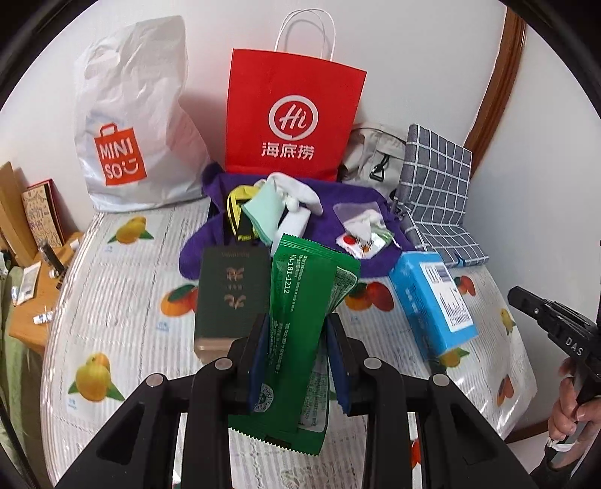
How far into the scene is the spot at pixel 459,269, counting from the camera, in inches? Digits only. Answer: 16.5
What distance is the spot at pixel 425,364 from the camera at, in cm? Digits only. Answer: 26.6
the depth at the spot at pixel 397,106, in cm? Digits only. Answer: 44.0
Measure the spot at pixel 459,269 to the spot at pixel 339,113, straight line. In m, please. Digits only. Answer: 0.405
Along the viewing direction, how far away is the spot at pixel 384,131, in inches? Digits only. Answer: 15.3
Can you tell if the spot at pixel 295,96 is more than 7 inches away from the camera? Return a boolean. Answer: True
